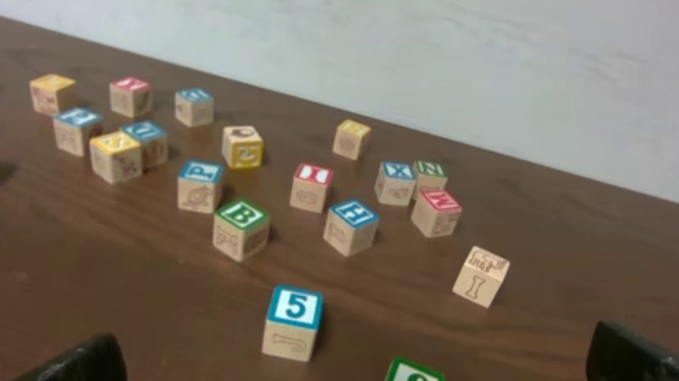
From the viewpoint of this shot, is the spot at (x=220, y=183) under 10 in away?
no
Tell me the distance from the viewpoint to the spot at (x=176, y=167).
It's 16.8 in away.
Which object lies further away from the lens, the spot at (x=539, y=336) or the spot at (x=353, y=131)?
It's the spot at (x=353, y=131).
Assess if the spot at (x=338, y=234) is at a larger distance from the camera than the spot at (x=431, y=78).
no
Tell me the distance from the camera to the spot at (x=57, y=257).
Approximately 12.2 in.
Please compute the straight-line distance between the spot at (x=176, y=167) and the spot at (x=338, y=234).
Roughly 6.8 in in a straight line.
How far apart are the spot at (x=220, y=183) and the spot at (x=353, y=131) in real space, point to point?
About 6.7 in apart.
